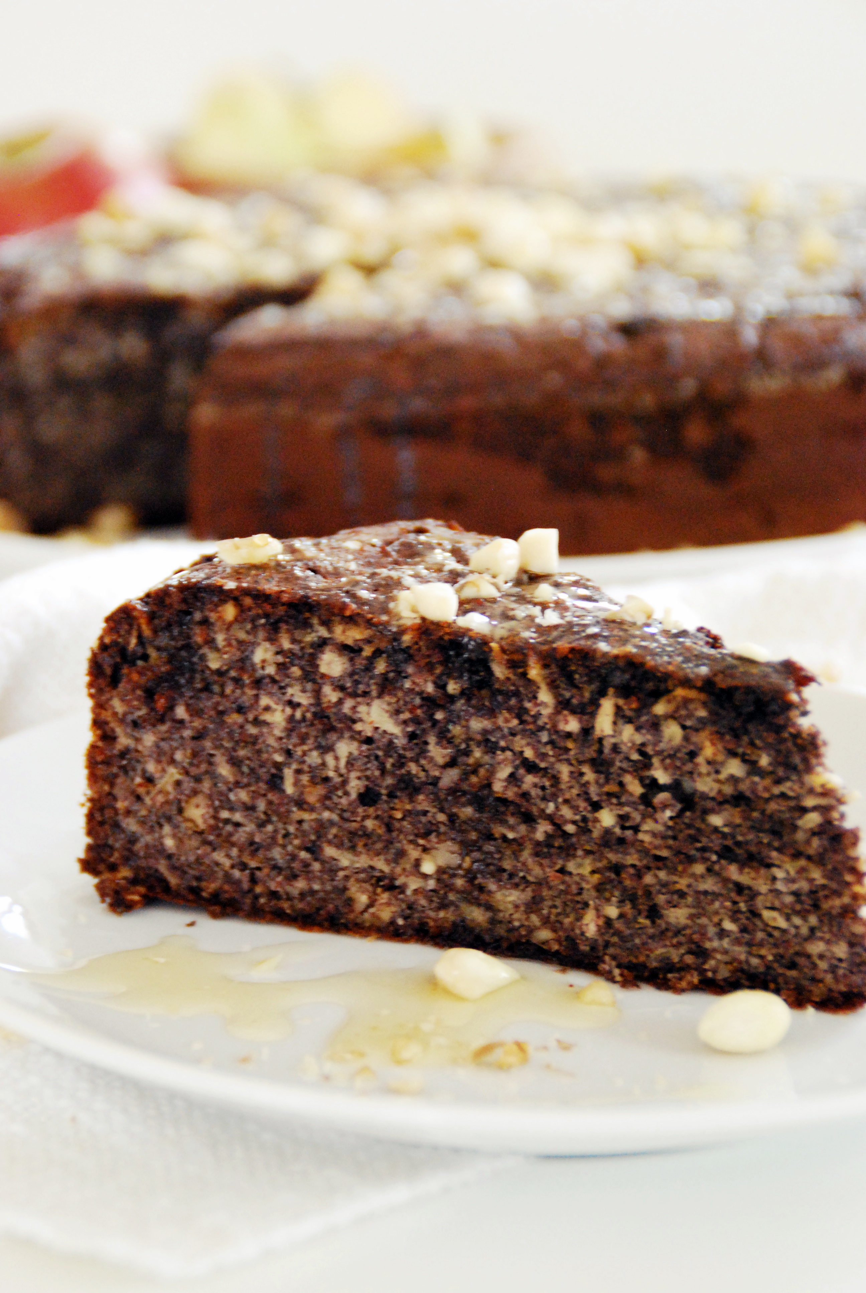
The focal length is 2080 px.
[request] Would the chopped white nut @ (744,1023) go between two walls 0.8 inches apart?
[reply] yes
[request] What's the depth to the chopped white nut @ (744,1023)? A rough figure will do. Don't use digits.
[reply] twelve inches
